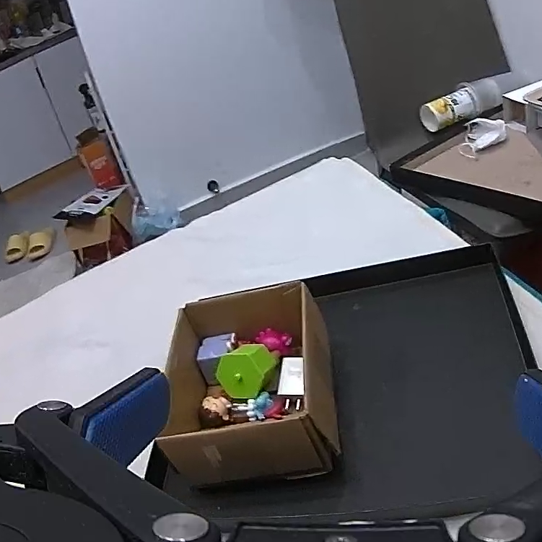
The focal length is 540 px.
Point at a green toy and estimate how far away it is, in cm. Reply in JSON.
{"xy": [243, 371], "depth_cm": 52.3}
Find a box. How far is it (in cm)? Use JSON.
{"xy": [295, 446], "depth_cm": 42.6}
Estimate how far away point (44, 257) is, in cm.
184.9
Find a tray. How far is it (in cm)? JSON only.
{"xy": [427, 335], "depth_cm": 58.0}
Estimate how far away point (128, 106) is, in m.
1.581
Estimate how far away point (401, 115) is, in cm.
105.0
